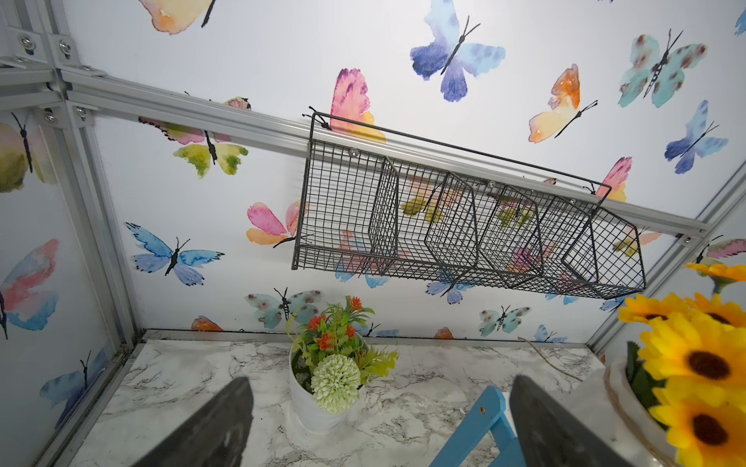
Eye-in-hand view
How far must I push the gripper forward so the fingertips line up with the white pot near (317, 420), in inches?
around 6.8 inches
How much should the claw move across and up or down to aim at the sunflower pot near (602, 402), in inches?
6.3 inches right, 3.7 inches down
how far should the hand go to the side and up or down to be in front of the white pot near (317, 420)
Report lengths in inches.
3.5 inches left, 12.5 inches down
how far do the fingers have to go forward to get to the sunflower pot near (602, 402)
Report lengths in inches.
around 2.1 inches
